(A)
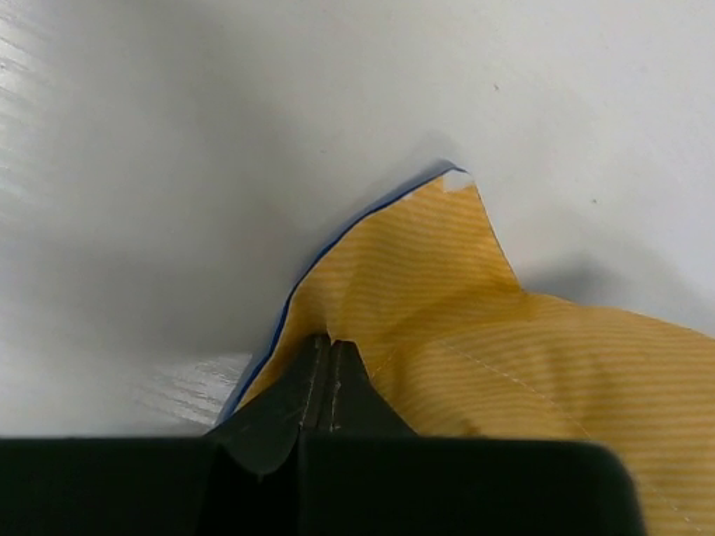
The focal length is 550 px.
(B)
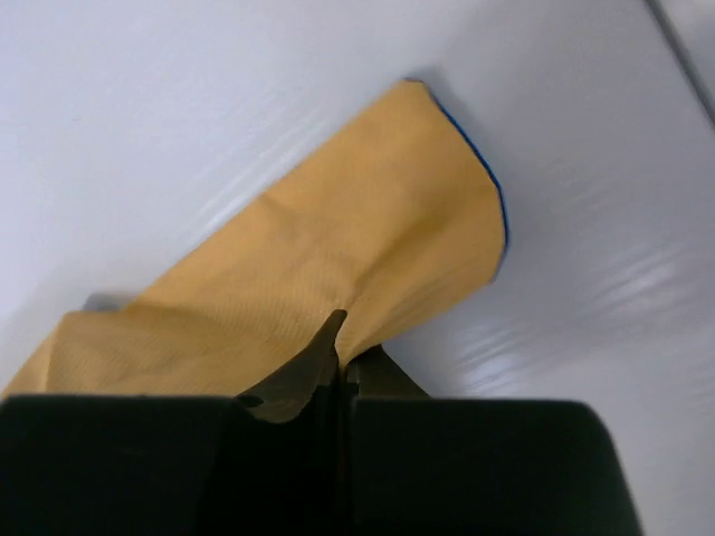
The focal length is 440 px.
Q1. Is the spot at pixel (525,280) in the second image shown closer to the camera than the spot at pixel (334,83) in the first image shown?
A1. no

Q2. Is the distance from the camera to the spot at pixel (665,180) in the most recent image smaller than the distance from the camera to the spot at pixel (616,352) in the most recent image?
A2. yes

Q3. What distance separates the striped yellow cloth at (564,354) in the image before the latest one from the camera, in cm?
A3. approx. 14.4 centimetres

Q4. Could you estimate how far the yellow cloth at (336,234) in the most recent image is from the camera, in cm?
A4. approx. 14.5 centimetres

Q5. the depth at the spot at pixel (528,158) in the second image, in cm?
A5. approx. 13.2 centimetres

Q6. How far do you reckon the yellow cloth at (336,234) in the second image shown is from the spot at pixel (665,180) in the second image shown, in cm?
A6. approx. 10.0 centimetres

